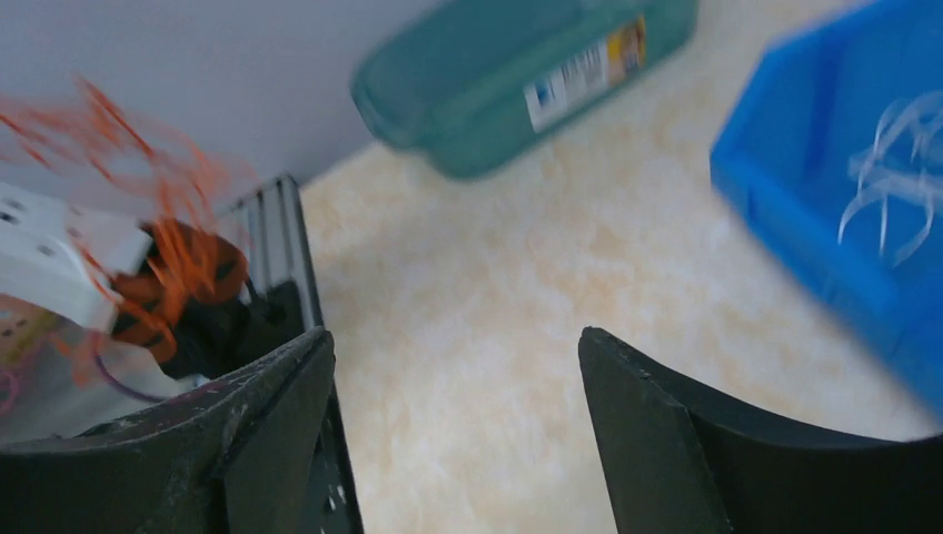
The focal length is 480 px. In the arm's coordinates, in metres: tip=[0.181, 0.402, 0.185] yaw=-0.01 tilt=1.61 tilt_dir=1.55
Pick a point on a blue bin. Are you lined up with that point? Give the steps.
Blue bin: at (862, 61)
Spot straight below the gripper: (574, 501)
Offset right in the image: about 0.214 m
Offset up in the image: about 0.187 m
Image right, in the arm's axes = (cos(yaw), sin(yaw)) = (cos(-0.01), sin(-0.01)) = (1.000, -0.010)
Image up, in the arm's axes = (-sin(yaw), cos(yaw)) = (0.010, 1.000)
Move = offset right * image right + offset up * image up = 0.214 * (1.000, -0.010) + 0.187 * (0.010, 1.000) = (0.216, 0.185) m
New position = tip + move = (0.181, 0.402) + (0.216, 0.185) = (0.397, 0.587) m
Length of the move = sqrt(0.216^2 + 0.185^2) = 0.284 m
Lined up (within 0.02 m)? 0.284 >= 0.02, so no
